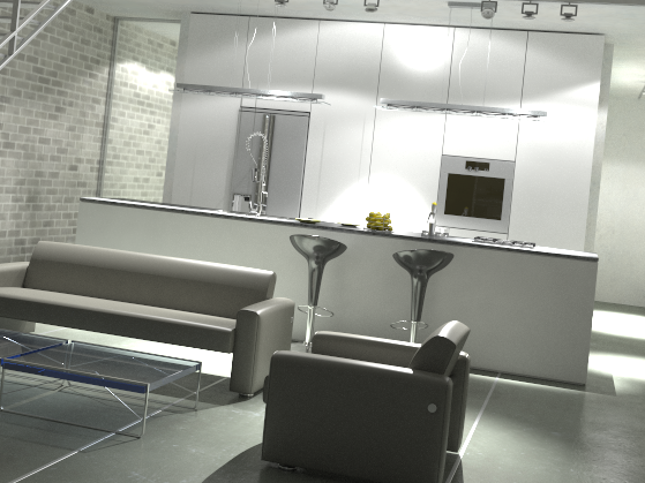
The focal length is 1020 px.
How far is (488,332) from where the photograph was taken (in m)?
8.18

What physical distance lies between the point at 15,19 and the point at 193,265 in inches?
105

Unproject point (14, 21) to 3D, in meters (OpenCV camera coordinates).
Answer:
(-2.46, -1.75, 7.93)

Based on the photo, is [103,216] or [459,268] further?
[103,216]

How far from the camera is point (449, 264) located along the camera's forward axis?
8235 mm

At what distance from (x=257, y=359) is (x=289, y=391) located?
4.78 ft

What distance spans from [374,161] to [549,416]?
4105 mm

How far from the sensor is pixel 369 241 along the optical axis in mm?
8382

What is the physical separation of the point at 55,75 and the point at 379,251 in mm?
4258

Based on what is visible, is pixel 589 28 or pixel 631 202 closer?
pixel 589 28

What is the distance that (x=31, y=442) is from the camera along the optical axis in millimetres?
4793

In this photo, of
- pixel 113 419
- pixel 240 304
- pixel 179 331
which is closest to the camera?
pixel 113 419

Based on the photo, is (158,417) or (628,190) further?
(628,190)

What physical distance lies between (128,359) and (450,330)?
1.84 meters

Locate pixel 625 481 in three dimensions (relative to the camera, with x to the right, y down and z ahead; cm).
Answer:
(152, 120, 540)

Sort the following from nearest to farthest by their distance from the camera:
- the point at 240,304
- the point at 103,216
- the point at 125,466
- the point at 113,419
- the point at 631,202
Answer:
the point at 125,466 → the point at 113,419 → the point at 240,304 → the point at 103,216 → the point at 631,202

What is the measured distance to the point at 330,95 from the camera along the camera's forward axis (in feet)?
34.0

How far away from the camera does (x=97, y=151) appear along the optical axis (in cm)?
1161

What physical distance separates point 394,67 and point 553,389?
3846mm

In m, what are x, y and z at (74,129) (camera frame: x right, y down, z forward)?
(-2.71, -1.22, 11.00)

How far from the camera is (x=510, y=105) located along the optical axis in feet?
32.6

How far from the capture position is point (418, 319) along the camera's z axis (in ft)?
25.7

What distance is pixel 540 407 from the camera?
7.02 m
